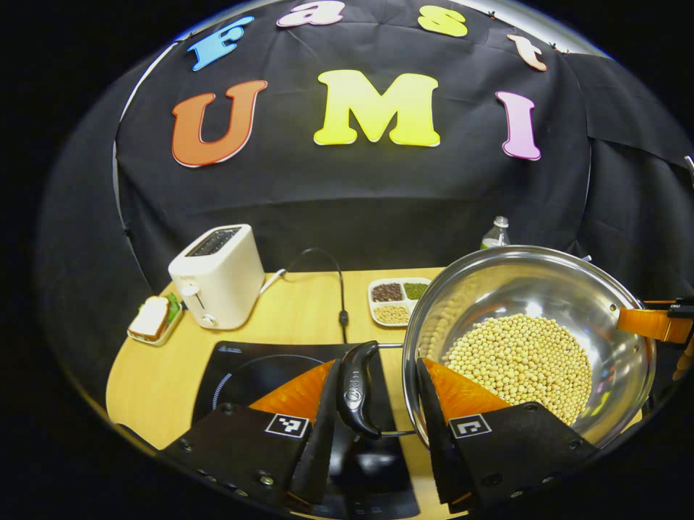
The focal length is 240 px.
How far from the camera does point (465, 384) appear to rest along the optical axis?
93 millimetres

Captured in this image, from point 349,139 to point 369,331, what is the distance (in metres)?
0.497

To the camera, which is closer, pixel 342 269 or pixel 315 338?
pixel 315 338

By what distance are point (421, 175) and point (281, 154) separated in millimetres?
369

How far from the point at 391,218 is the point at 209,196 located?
519mm

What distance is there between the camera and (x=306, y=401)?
0.091 metres

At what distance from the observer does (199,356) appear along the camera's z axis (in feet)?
1.006

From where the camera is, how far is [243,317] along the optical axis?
39.8 cm

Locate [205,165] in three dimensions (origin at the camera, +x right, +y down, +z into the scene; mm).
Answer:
(-400, -289, 496)

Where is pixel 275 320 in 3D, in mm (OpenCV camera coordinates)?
(-138, 127, 412)

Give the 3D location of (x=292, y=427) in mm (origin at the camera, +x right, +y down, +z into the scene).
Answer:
(-24, 71, 64)

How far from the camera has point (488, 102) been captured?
0.424 meters

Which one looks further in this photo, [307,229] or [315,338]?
[307,229]

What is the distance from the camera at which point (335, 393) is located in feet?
0.336

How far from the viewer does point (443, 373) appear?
0.354 feet

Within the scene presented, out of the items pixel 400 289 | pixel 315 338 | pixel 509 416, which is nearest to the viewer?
pixel 509 416

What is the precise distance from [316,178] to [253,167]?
17.4cm

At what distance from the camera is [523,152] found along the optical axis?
470 millimetres

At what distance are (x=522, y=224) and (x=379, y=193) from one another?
18.19 inches

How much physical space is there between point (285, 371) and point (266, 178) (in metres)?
0.504

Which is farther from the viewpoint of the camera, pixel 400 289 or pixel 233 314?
pixel 400 289

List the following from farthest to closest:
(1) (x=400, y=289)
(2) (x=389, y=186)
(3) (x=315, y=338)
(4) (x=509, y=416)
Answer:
(2) (x=389, y=186), (1) (x=400, y=289), (3) (x=315, y=338), (4) (x=509, y=416)

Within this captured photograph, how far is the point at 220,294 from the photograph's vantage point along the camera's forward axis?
34.8cm
